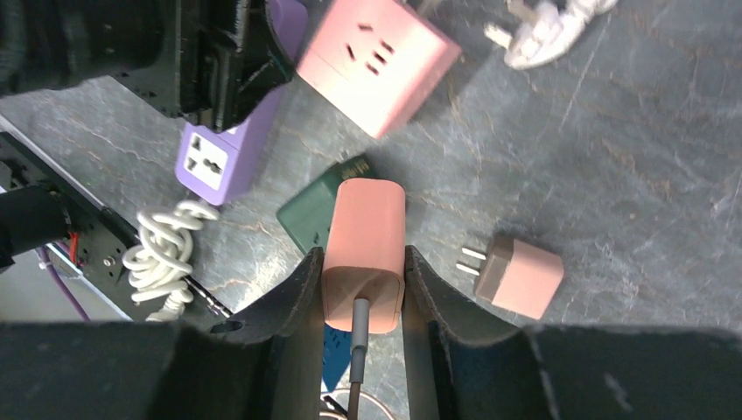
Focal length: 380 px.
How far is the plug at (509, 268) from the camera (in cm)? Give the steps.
True size ~ 4.4 cm
Opposite edges: (496, 305), (520, 241)
Size in the image = sqrt((520 - 496)**2 + (305 - 241)**2) = 68 px
Distance from the camera = focal length * true size / size in the image = 380 * 4.4 / 68 = 24.6 cm
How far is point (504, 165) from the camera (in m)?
0.24
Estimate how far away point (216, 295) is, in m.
0.38
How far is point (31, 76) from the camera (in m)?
0.13
